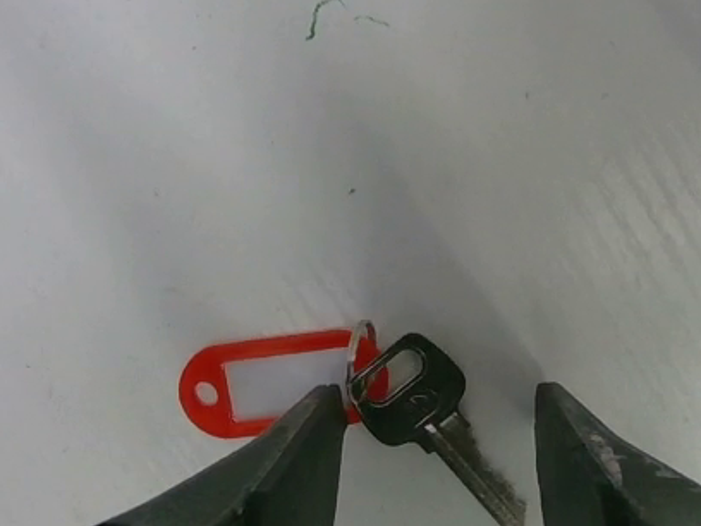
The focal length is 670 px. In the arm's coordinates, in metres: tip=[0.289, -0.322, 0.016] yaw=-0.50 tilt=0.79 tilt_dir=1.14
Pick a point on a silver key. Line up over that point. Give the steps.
Silver key: at (420, 411)
Spot straight below the gripper: (435, 398)
Gap right in the picture ≈ -0.003 m
Gap up in the picture ≈ -0.003 m
Picture right, in the arm's axes = (cos(yaw), sin(yaw)) = (cos(-0.50), sin(-0.50)) = (0.878, -0.479)
Picture up, in the arm's axes = (-sin(yaw), cos(yaw)) = (0.479, 0.878)
Move = gap right × picture right + gap up × picture up = -0.003 × (0.878, -0.479) + (-0.003) × (0.479, 0.878) = (-0.004, -0.001) m
New position = tip + move = (0.289, -0.322) + (-0.004, -0.001) = (0.285, -0.323) m
Distance to move = √((-0.004)² + (-0.001)²) = 0.004 m
Already lined up (within 0.02 m)? 0.004 < 0.02, so yes
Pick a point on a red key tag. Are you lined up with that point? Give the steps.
Red key tag: at (262, 365)
Spot straight below the gripper: (435, 398)
Gap right in the picture ≈ -0.039 m
Gap up in the picture ≈ 0.007 m
Picture right, in the arm's axes = (cos(yaw), sin(yaw)) = (cos(-0.50), sin(-0.50)) = (0.878, -0.479)
Picture up, in the arm's axes = (-sin(yaw), cos(yaw)) = (0.479, 0.878)
Move = gap right × picture right + gap up × picture up = -0.039 × (0.878, -0.479) + 0.007 × (0.479, 0.878) = (-0.031, 0.025) m
New position = tip + move = (0.289, -0.322) + (-0.031, 0.025) = (0.258, -0.297) m
Distance to move = √((-0.031)² + 0.025²) = 0.040 m
Lined up (within 0.02 m)? 0.040 ≥ 0.02, so no
